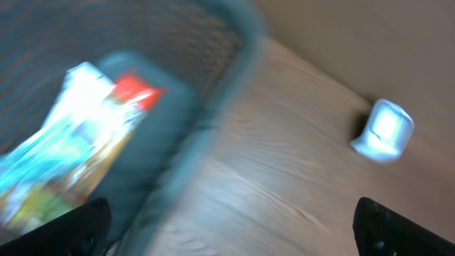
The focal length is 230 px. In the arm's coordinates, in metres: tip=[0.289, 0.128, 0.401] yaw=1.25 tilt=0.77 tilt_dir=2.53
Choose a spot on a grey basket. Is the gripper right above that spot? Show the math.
Grey basket: at (193, 41)
Spot straight below the gripper: (173, 196)
Gap right in the picture ≈ 0.005 m
Gap up in the picture ≈ 0.250 m
Picture right, in the arm's axes = (cos(yaw), sin(yaw)) = (cos(1.25), sin(1.25)) = (0.315, 0.949)
Picture up, in the arm's axes = (-sin(yaw), cos(yaw)) = (-0.949, 0.315)
Move = gap right × picture right + gap up × picture up = 0.005 × (0.315, 0.949) + 0.250 × (-0.949, 0.315) = (-0.236, 0.083) m
Target = tip + move = (0.289, 0.128) + (-0.236, 0.083) = (0.053, 0.211) m
Length of the move = √((-0.236)² + 0.083²) = 0.250 m
Lined up (within 0.02 m)? 0.250 ≥ 0.02, so no
